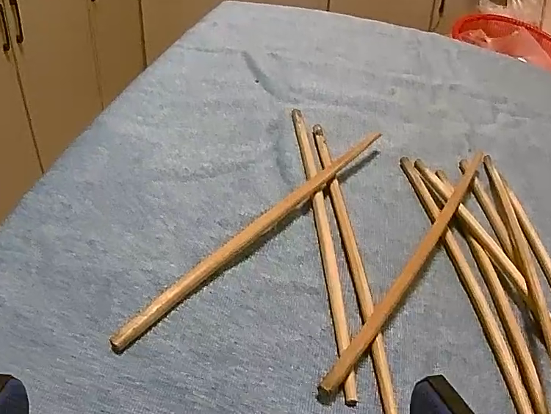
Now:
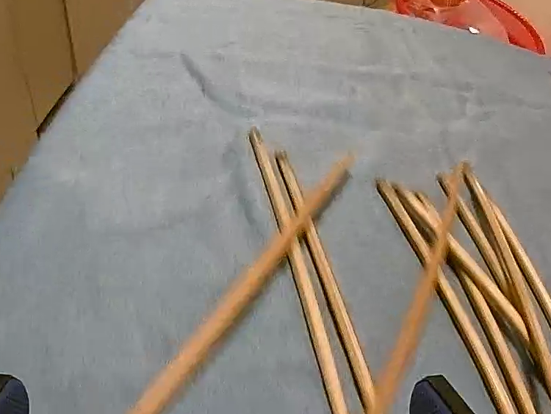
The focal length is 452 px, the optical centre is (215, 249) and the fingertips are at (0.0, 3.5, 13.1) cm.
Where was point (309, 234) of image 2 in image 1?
[333, 188]
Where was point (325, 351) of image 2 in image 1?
[334, 277]
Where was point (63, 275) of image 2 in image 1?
[116, 201]
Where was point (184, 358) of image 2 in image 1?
[209, 262]
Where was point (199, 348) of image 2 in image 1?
[223, 257]
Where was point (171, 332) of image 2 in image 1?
[201, 247]
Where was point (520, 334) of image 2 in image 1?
[521, 292]
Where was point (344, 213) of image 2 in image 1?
[368, 180]
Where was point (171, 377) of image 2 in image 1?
[195, 274]
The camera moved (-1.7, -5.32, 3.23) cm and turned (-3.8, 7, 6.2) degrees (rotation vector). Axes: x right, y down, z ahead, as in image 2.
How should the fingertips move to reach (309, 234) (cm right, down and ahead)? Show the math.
Match in image 1: (333, 188)
Lens distortion: small
Corrected for the turn = (333, 188) rotated by (3.8, -7, -6.2) degrees = (268, 150)
Shift in y = 150 - 234 = -84 px
Pixels from centre = 150 - 249 = -99 px
Depth = (focal length · move down - pixels from centre · move ahead) / shift = (452 · (-5.32) - (-99) · 3.23) / (-84) = (-2404.64 - (-319.77)) / (-84) = -2084.87 / (-84) = 24.8 cm
Right of the camera = (x - centre x) · depth / focal length = (309 - 215) · 24.8 / 452 = 5.2 cm
Down from the camera = (y - centre y) · depth / focal length = (234 - 249) · 24.8 / 452 = -0.8 cm
Offset = (right, down, depth) - fingertips = (5.2, -0.8, 24.8) - (0.0, 3.5, 13.1) = (5.2, -4.3, 11.7) cm
Is that point where the fingertips would close? no
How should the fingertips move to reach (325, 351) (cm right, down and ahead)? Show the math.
Match in image 1: (334, 277)
Lens distortion: small
Corrected for the turn = (334, 277) rotated by (3.8, -7, -6.2) degrees = (277, 237)
Shift in y = 237 - 351 = -114 px
Pixels from centre = 237 - 249 = -12 px
Depth = (focal length · move down - pixels from centre · move ahead) / shift = (452 · (-5.32) - (-12) · 3.23) / (-114) = (-2404.64 - (-38.76)) / (-114) = -2365.88 / (-114) = 20.8 cm
Right of the camera ≈ 5.2 cm
Down from the camera ≈ 4.9 cm
Offset = (right, down, depth) - fingertips = (5.2, 4.9, 20.8) - (0.0, 3.5, 13.1) = (5.2, 1.4, 7.7) cm
Is that point where the fingertips would close? no
